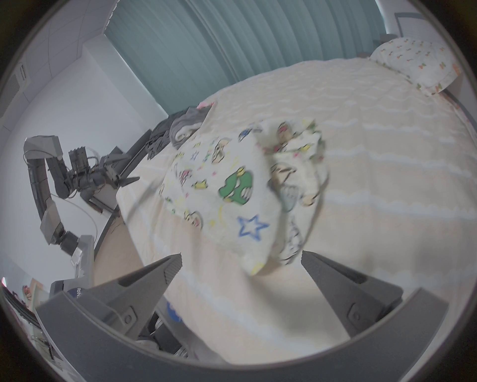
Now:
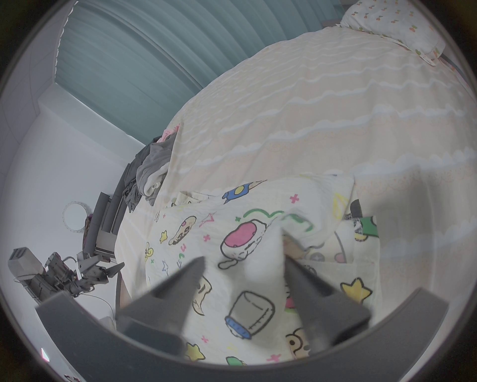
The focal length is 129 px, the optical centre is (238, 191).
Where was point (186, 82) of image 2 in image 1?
[226, 72]
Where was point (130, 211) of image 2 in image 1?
[148, 158]
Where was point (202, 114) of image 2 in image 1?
[236, 98]
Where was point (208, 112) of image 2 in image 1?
[241, 97]
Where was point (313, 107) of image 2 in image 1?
[310, 100]
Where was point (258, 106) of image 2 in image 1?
[279, 97]
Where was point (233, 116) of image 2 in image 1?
[261, 100]
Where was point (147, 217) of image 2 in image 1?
[170, 156]
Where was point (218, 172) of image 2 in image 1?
[242, 124]
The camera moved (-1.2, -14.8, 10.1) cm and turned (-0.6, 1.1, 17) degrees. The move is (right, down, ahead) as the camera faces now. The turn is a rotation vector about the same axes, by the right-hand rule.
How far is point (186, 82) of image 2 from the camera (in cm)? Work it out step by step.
In image 1: (226, 72)
Lens distortion: too large to triangulate
Depth ≈ 107.8 cm
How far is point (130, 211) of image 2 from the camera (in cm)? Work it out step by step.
In image 1: (148, 158)
Lens distortion: too large to triangulate
Depth ≈ 57.7 cm
